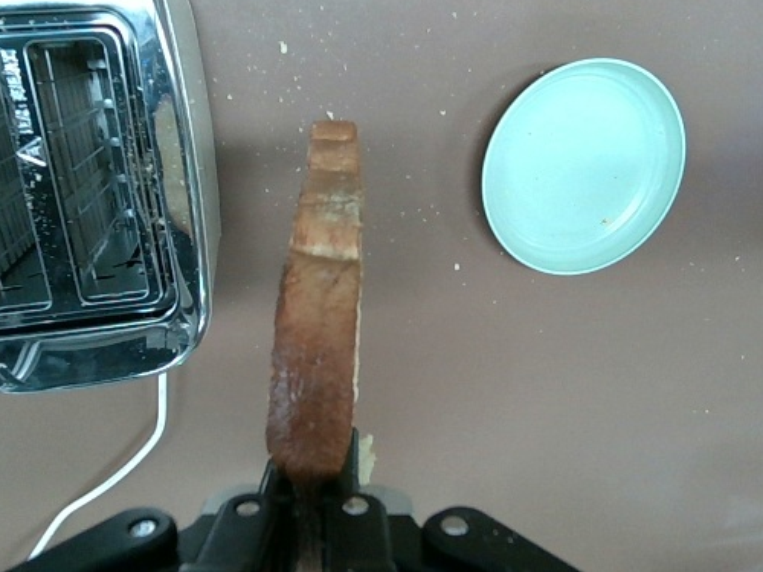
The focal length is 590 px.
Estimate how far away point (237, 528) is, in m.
0.110
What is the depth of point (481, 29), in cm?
49.6
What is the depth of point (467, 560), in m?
0.099
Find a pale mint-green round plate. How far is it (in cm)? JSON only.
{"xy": [586, 153], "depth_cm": 54.5}
